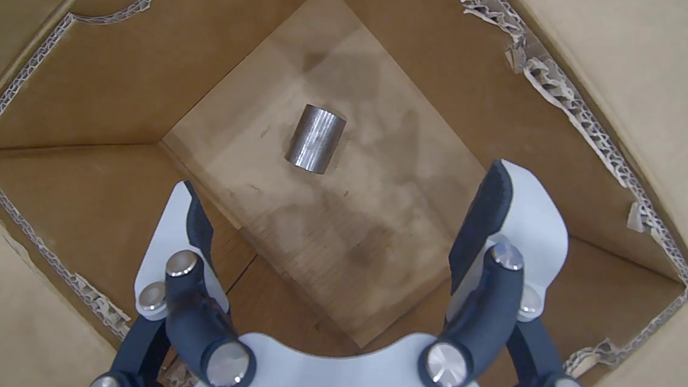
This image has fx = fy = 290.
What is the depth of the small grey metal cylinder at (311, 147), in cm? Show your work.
Physical size ≈ 5.3 cm
Endpoints: (302, 169), (327, 110)
Apparent size = √((327 − 302)² + (169 − 110)²) = 64 px
Distance = focal length × physical size ÷ apparent size = 290 × 5.3 ÷ 64 = 24.0 cm
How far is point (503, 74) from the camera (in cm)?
15.0
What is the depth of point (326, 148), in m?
0.248
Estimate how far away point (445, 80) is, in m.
0.212
